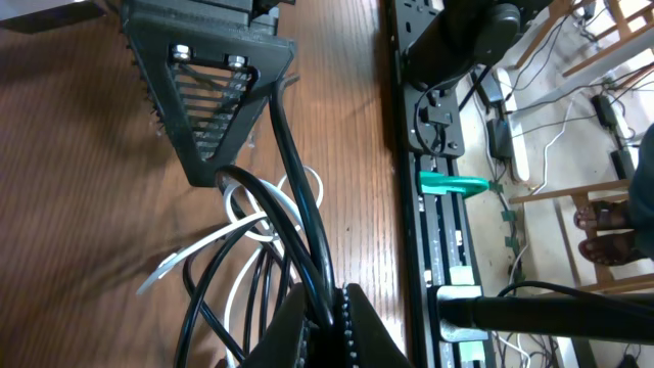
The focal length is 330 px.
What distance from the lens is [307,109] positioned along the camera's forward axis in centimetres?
33.6

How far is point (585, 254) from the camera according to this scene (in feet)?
4.177

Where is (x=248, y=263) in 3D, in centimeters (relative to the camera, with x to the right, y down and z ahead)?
(-6.5, 6.3, 26.6)

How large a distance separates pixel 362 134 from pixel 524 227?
155.8cm

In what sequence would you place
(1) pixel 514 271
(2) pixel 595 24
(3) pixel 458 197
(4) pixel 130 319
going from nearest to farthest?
(4) pixel 130 319 → (3) pixel 458 197 → (1) pixel 514 271 → (2) pixel 595 24

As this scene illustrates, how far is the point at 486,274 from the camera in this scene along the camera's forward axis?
141.5cm

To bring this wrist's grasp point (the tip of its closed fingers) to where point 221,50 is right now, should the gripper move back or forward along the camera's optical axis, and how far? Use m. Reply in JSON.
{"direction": "forward", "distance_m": 0.037}

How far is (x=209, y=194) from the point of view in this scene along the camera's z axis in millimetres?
275

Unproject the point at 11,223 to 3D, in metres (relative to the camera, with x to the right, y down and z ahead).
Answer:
(-0.215, 0.026, 0.222)

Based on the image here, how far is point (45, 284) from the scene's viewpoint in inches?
8.56

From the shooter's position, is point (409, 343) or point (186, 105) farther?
point (409, 343)

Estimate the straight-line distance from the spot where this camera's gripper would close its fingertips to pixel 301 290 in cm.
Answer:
1.3

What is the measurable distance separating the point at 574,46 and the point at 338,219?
2969 mm

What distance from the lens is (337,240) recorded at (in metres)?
0.300

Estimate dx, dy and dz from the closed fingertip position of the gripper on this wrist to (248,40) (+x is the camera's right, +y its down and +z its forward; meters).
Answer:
(-0.031, -0.092, 0.037)

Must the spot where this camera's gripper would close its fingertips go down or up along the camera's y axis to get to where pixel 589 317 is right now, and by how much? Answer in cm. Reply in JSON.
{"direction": "down", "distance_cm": 4.2}

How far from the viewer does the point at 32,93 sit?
25.2cm

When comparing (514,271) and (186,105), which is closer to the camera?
(186,105)

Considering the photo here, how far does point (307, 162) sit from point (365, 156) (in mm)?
64

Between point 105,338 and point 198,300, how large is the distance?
0.063m

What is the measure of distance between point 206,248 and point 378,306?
15.5cm

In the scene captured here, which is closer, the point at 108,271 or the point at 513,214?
the point at 108,271

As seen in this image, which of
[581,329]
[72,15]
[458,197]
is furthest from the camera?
[458,197]

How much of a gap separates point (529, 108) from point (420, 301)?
2034 millimetres

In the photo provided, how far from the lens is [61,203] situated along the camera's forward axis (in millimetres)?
235

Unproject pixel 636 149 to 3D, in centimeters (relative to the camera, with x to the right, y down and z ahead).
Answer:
(197.7, -22.4, 211.7)

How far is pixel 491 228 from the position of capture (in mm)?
1513
